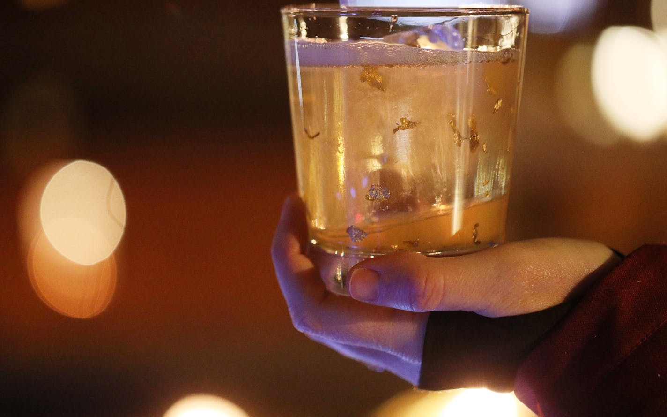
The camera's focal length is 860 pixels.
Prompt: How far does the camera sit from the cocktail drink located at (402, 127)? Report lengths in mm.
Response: Roughly 276 millimeters from the viewpoint.

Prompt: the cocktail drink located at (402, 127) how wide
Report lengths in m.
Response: Something like 0.073 meters.

